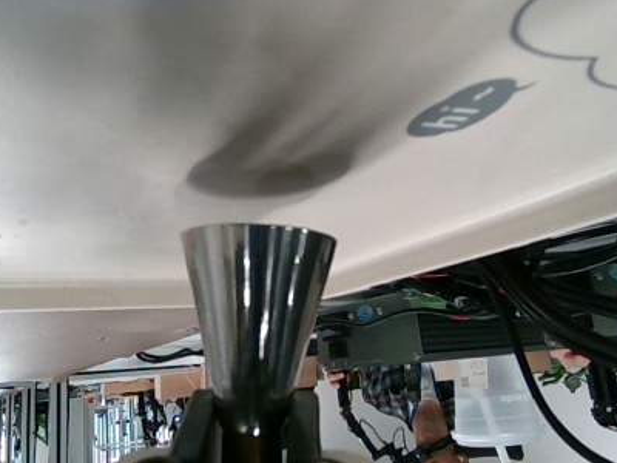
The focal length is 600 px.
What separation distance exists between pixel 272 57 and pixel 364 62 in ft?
0.053

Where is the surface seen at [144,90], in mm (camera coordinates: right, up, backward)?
(-29, 25, -103)

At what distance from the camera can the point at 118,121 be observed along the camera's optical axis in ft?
0.374

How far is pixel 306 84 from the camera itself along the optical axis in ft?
0.353

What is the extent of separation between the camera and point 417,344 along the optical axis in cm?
45.4

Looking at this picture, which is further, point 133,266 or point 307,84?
point 133,266

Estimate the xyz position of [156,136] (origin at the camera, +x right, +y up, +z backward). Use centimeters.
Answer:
(-3.2, 2.0, -12.3)

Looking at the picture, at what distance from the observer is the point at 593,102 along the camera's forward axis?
0.424 feet

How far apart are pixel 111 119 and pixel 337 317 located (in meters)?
0.412

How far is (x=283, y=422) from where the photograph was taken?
0.466ft

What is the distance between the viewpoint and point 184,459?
12.4 centimetres

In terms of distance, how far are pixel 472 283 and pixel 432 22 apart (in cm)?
28.2

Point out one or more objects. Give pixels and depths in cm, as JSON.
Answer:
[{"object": "small metal cup", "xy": [256, 317], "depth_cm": 13.4}]

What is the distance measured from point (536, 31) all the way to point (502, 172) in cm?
7.6

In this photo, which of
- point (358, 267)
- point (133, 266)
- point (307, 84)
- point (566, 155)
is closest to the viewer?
point (307, 84)

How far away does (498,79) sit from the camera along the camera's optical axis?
114 mm

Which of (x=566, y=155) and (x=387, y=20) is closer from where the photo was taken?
(x=387, y=20)

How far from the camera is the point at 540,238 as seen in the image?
0.200 metres
